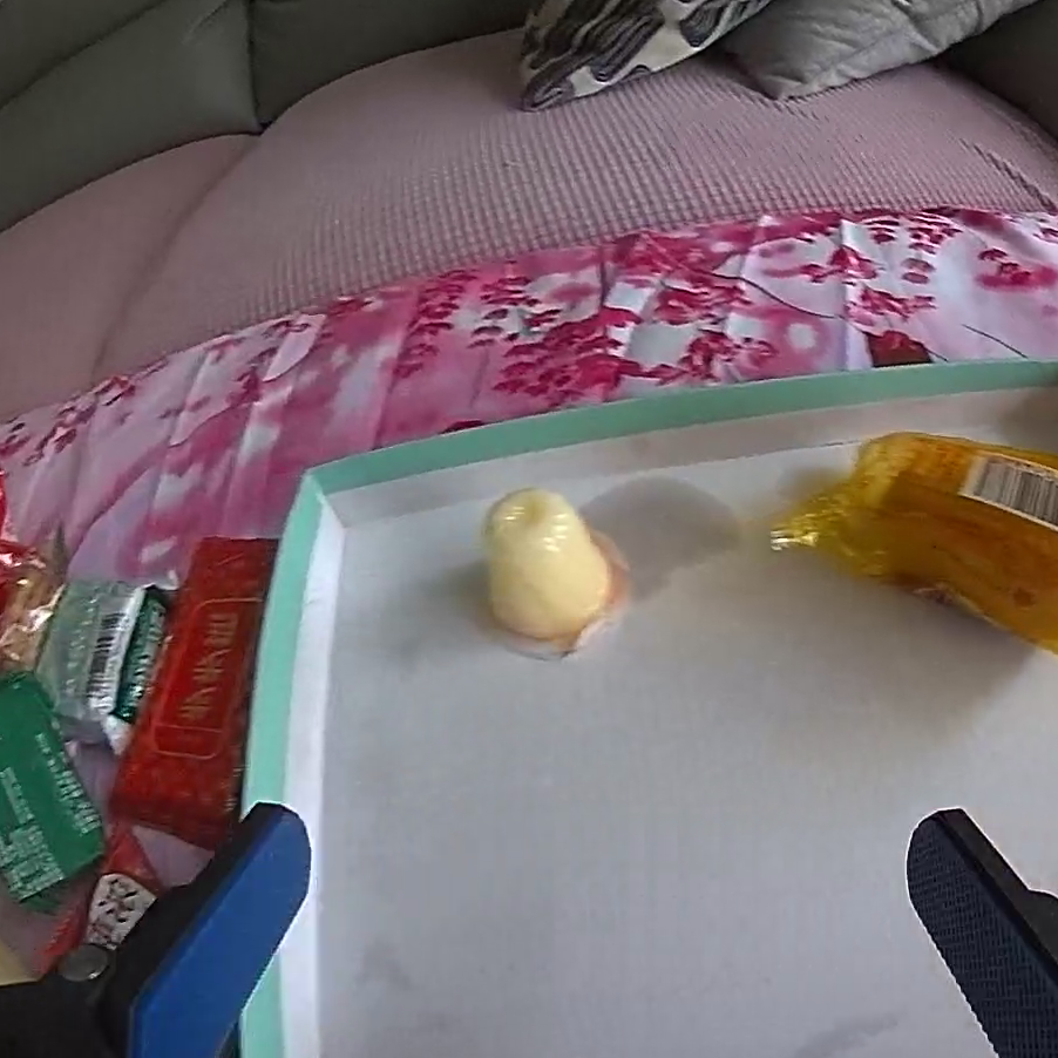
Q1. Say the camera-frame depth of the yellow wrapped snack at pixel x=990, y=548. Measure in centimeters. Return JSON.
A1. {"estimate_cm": 17.3}

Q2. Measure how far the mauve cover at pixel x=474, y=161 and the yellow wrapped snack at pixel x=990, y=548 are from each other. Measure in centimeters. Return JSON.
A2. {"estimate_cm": 39.3}

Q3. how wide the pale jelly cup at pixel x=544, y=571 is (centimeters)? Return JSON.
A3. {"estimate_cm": 4.7}

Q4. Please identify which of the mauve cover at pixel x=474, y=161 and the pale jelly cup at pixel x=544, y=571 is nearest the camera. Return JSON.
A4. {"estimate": "pale jelly cup"}

